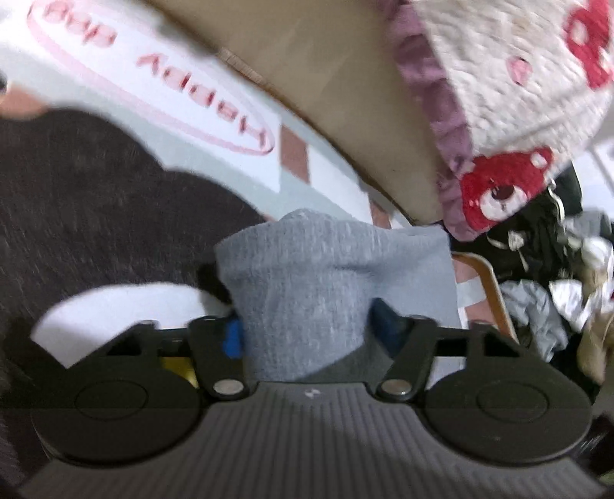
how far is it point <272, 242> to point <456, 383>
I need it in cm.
Approx. 8.1 centimeters

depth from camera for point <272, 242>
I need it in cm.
Approx. 11.0 centimeters

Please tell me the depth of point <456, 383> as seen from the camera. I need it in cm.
Approx. 5.9 centimeters

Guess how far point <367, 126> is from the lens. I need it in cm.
Approx. 32.5 centimeters

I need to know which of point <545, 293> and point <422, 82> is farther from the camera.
Point <545, 293>

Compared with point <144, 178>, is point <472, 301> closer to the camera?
No

